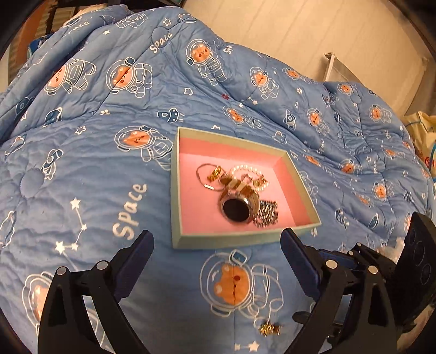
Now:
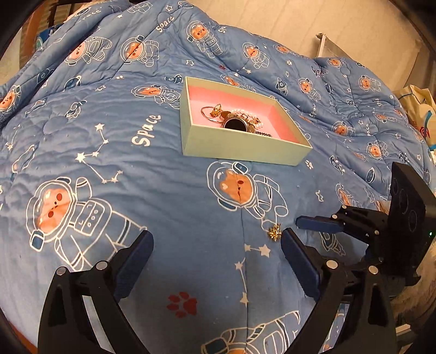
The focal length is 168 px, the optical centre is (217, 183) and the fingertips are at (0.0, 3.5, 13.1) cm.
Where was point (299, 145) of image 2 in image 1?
[307, 226]
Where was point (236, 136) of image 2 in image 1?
[233, 237]
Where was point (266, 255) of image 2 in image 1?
[254, 349]
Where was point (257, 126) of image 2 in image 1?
[262, 190]
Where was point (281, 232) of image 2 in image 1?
[272, 326]
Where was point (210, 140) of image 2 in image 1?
[204, 241]
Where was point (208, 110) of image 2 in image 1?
[205, 170]
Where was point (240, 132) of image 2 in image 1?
[238, 234]
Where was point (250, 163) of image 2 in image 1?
[250, 248]
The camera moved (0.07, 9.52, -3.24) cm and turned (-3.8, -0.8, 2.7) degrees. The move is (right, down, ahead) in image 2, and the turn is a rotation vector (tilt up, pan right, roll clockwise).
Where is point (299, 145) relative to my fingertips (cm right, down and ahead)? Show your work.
In image 1: (307, 226)
Lens distortion: too large to triangulate
Estimated depth ≈ 22.5 cm
Right of the camera ≈ 12.3 cm
Down from the camera ≈ -5.7 cm
From the fingertips = (right, down, depth) − fingertips = (12.3, -5.7, 22.5) − (0.0, 3.5, 13.1) = (12.3, -9.2, 9.4) cm
Would closing now pinch that exact spot? no
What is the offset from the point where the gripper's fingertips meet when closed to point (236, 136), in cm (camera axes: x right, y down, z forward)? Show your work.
In image 1: (233, 237)
Lens distortion: small
Corrected for the turn = (233, 237) rotated by (3.8, 0.8, -2.7) degrees = (237, 224)
Disparity in y = 224 − 136 = 88 px
Pixels from centre = 224 − 183 = 41 px
Depth = (focal length × move down − pixels from centre × move ahead) / disparity = (168 × 9.52 − 41 × (-3.24)) / 88 = (1599.36 − (-132.84)) / 88 = 1732.2 / 88 = 19.7 cm
Right of the camera ≈ 2.3 cm
Down from the camera ≈ -5.7 cm
From the fingertips = (right, down, depth) − fingertips = (2.3, -5.7, 19.7) − (0.0, 3.5, 13.1) = (2.3, -9.2, 6.6) cm
Would closing now pinch that exact spot? no
